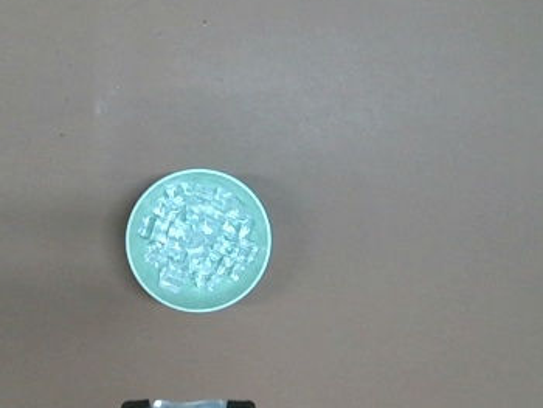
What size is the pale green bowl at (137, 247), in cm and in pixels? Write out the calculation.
True size ≈ 13.8 cm
Opposite edges: (126, 241), (272, 241)
Apparent size = 272 − 126 = 146 px
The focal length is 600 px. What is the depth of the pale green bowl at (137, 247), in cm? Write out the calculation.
Depth = focal length × true size / apparent size = 600 × 13.8 / 146 = 56.7 cm
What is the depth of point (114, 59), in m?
0.583
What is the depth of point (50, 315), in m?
0.610
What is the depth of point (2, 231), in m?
0.597
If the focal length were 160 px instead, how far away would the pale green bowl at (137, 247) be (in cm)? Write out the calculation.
Depth = focal length × true size / apparent size = 160 × 13.8 / 146 = 15.1 cm
